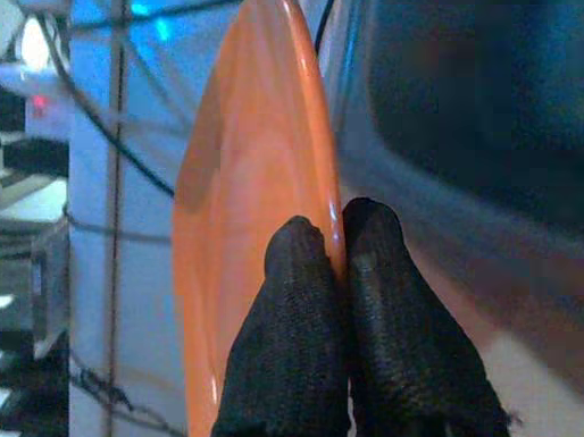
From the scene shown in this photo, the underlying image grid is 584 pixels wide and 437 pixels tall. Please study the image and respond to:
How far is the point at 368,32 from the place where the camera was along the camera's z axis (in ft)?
1.165

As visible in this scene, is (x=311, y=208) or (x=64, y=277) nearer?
(x=311, y=208)

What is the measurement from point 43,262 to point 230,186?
284 mm

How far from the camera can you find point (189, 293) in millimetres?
295

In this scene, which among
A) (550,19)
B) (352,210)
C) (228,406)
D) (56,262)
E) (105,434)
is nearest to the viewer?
(228,406)

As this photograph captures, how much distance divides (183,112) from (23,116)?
0.556ft

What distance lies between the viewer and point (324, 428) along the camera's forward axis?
0.057 m

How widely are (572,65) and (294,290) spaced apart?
35.8cm

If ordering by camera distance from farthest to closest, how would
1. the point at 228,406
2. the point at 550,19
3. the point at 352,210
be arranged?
the point at 550,19 > the point at 352,210 > the point at 228,406

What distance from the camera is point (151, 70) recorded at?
42.6cm

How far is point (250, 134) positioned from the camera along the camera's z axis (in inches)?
7.07

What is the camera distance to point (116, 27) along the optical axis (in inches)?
15.83

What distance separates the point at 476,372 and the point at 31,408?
651mm

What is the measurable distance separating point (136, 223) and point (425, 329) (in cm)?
43.4

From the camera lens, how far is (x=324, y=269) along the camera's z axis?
76 mm

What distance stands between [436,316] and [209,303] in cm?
21.2

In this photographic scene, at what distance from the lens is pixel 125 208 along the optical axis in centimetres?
45.6

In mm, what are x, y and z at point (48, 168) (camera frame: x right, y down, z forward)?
(-257, -53, 485)

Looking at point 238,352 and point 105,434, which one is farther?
point 105,434

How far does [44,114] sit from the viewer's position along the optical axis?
45.6cm

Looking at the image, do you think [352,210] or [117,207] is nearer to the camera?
[352,210]

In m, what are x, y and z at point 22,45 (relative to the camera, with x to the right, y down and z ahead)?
(-0.260, -0.166, 0.439)

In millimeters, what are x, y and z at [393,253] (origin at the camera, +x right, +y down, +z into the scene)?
(17, 6, 75)
